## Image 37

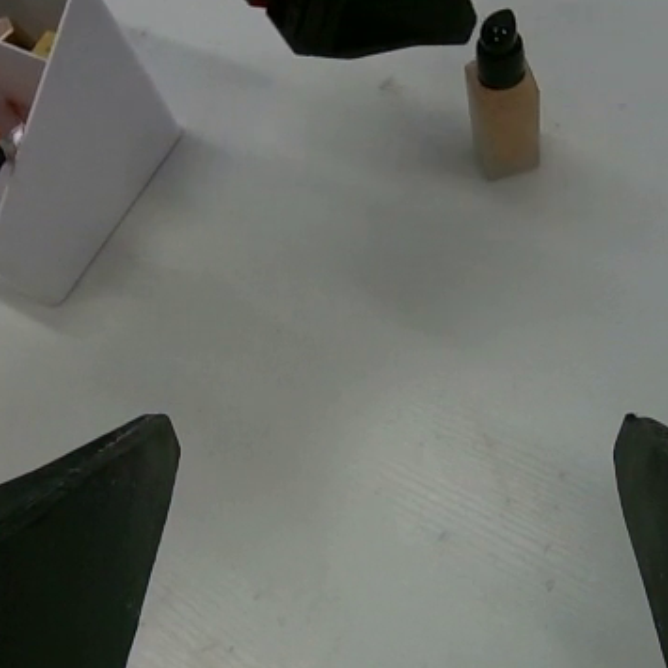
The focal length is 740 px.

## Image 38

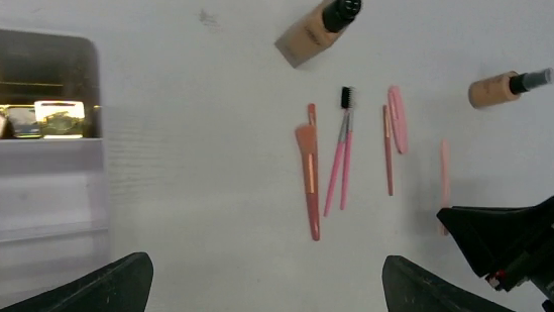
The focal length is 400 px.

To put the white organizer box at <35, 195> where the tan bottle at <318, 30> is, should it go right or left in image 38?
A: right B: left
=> A: right
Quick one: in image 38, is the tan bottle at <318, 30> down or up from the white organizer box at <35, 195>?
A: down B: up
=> B: up
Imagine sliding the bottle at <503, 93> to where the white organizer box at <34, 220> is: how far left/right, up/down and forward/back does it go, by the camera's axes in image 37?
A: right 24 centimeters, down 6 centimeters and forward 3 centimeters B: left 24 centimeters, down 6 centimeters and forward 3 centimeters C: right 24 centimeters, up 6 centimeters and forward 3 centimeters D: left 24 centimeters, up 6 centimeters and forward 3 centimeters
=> B: left 24 centimeters, down 6 centimeters and forward 3 centimeters
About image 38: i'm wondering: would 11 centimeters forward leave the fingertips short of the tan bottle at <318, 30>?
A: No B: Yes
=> B: Yes
